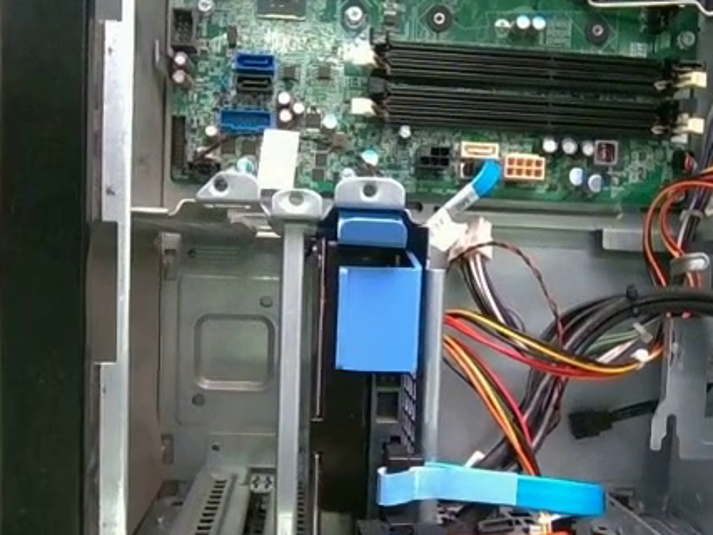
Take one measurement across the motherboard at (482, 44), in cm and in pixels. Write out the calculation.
Physical size ~ 24.2 cm
Edge pixels: (171, 39), (695, 48)
Size in pixels = sqrt((695 - 171)**2 + (48 - 39)**2) = 524 px
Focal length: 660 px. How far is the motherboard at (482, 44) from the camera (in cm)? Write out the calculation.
Distance = focal length * physical size / size in pixels = 660 * 24.2 / 524 = 30.5 cm
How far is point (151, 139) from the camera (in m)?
0.265
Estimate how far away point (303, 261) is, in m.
0.166
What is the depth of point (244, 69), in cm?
28.9
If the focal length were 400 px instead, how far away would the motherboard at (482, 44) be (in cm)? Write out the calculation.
Distance = focal length * physical size / size in pixels = 400 * 24.2 / 524 = 18.5 cm
